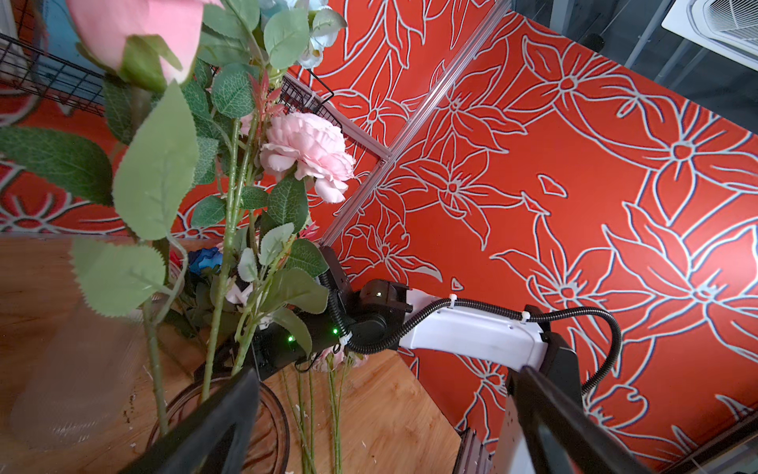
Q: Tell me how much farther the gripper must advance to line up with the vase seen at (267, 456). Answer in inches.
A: 2.2
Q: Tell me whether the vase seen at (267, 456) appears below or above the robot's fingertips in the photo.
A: below
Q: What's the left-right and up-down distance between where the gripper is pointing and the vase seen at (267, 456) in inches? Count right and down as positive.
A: [-3.7, +6.4]
